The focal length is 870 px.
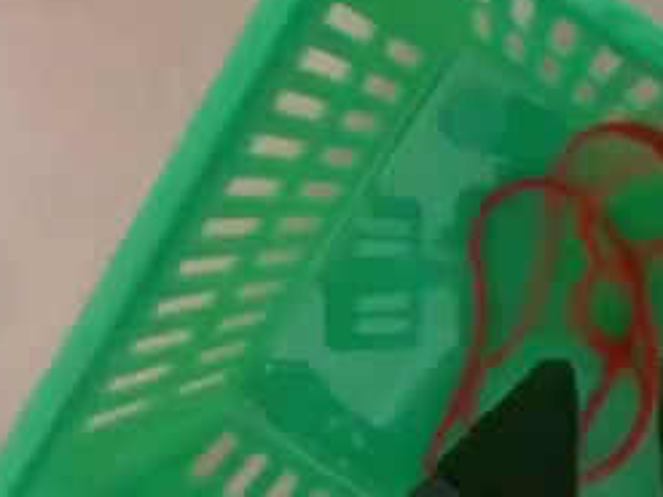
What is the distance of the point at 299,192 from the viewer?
15.0 cm

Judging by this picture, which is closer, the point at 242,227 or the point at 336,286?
the point at 242,227

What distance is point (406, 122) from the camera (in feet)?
0.54

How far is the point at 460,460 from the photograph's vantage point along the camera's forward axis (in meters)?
0.08

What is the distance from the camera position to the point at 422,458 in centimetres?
17.6

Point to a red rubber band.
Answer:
(591, 264)

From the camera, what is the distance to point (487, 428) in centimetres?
8.2

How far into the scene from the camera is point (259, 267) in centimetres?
15.6

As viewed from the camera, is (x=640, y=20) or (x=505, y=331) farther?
(x=505, y=331)

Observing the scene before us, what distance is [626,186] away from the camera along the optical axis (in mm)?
158

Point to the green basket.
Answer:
(202, 170)

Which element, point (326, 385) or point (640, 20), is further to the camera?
point (326, 385)

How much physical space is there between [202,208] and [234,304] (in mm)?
37

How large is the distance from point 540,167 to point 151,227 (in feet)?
0.25

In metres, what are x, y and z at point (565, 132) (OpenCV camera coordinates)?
(0.044, -0.022, 0.160)

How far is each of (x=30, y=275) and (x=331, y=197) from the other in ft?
0.22

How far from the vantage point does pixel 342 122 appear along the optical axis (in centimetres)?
14.8

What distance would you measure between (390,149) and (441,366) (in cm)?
4.4

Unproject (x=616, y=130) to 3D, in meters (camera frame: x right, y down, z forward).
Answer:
(0.053, -0.022, 0.156)
